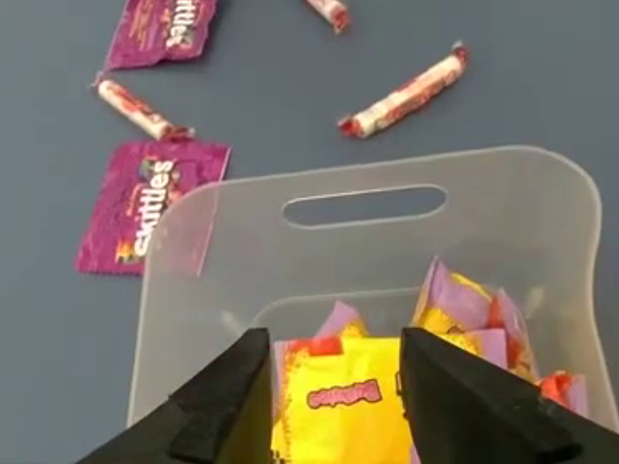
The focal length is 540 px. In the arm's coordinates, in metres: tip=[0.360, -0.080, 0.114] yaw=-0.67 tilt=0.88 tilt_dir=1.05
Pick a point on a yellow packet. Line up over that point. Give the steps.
Yellow packet: at (343, 421)
Spot straight below the gripper: (358, 439)
Error right in the image ≈ -0.004 m
Error up in the image ≈ 0.005 m
Image right, in the arm's axes = (cos(yaw), sin(yaw)) = (cos(-0.67), sin(-0.67)) = (0.784, -0.621)
Image up, in the arm's axes = (-sin(yaw), cos(yaw)) = (0.621, 0.784)
Move = error right * image right + error up * image up = -0.004 * (0.784, -0.621) + 0.005 * (0.621, 0.784) = (0.000, 0.006) m
Goal = tip + move = (0.360, -0.080) + (0.000, 0.006) = (0.360, -0.074) m
Distance to move = sqrt(0.000^2 + 0.006^2) = 0.006 m
Lined up before moving (within 0.02 m)? 0.006 < 0.02, so yes
